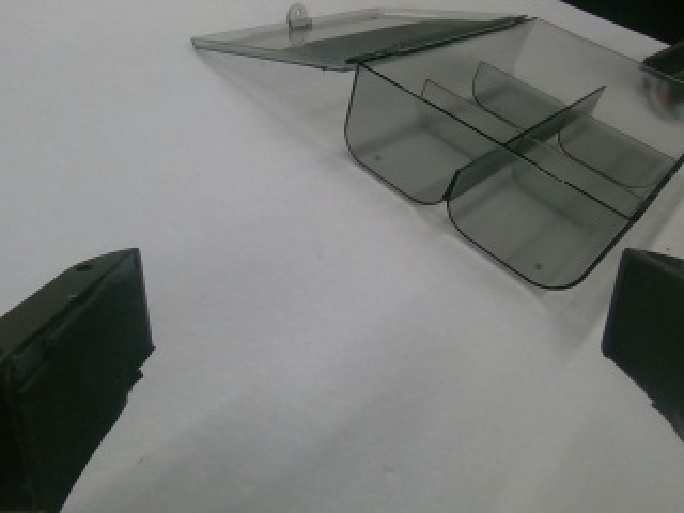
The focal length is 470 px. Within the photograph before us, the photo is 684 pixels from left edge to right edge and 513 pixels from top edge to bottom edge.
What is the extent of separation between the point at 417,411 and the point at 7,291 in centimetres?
12.8

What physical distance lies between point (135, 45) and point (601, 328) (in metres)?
0.277

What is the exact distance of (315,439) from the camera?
0.126 metres

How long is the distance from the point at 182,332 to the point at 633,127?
29.3 cm

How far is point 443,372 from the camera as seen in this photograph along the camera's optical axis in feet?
0.492

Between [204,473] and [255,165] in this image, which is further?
[255,165]

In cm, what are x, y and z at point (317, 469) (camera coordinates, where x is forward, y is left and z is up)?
(12.0, 0.6, -5.5)

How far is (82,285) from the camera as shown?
0.069 meters

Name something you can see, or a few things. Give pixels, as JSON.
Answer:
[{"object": "box", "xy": [516, 150]}]

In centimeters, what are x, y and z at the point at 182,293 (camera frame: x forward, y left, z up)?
(15.0, 5.2, -1.2)

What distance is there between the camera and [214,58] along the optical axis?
0.272 m

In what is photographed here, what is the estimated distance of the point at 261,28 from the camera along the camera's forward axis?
0.313m

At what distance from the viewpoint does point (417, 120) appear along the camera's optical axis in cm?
18.9

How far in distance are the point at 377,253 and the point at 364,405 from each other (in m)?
0.065

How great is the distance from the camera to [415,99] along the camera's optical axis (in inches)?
7.27

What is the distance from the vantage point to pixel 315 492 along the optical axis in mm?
116

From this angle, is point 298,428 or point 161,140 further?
point 161,140

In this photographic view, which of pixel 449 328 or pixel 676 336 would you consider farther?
pixel 449 328
